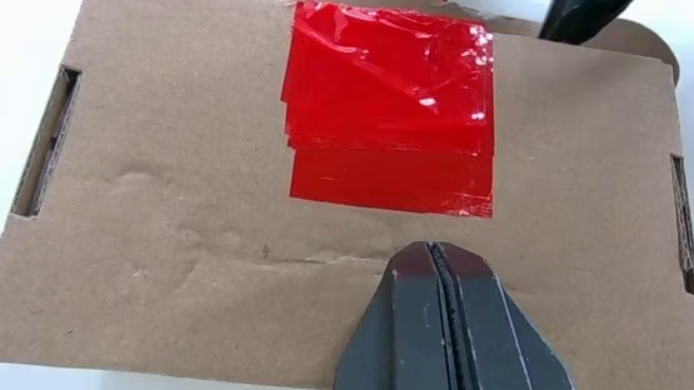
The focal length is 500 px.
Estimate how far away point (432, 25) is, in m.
0.119
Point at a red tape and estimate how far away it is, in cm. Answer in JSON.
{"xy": [388, 93], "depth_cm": 11.3}
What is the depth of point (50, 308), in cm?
9.0
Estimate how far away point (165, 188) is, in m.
0.100
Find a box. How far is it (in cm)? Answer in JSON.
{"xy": [163, 254], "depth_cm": 9.6}
